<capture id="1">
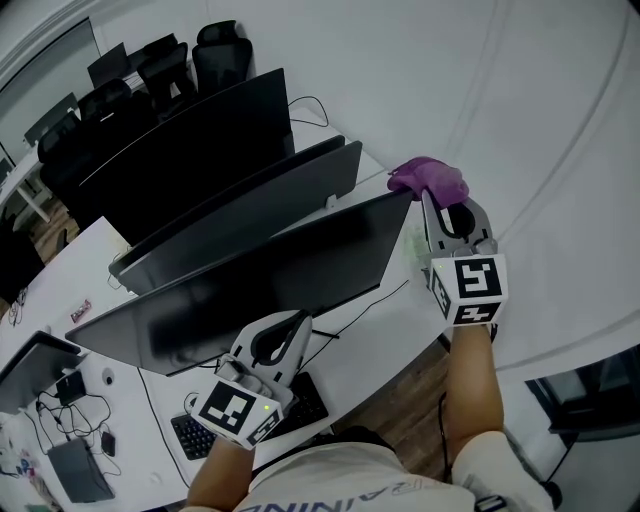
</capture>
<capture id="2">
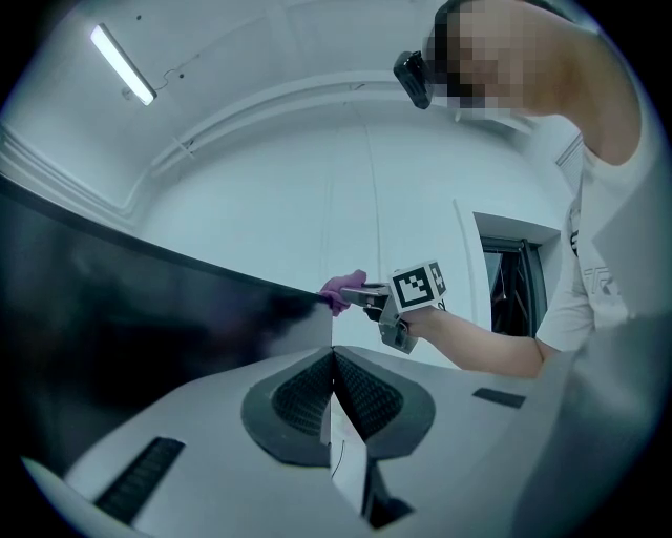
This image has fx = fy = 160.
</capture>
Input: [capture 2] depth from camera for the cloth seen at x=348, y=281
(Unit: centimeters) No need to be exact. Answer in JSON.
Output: {"value_cm": 34}
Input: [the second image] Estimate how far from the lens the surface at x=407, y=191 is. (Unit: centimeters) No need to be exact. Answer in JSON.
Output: {"value_cm": 91}
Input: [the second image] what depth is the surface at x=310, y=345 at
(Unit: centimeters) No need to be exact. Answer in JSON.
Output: {"value_cm": 22}
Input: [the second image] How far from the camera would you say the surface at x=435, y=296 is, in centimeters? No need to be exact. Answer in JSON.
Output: {"value_cm": 20}
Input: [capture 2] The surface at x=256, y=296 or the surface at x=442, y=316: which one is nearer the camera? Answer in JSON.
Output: {"value": "surface at x=256, y=296"}
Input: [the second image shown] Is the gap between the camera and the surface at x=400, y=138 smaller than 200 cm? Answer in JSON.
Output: {"value": true}
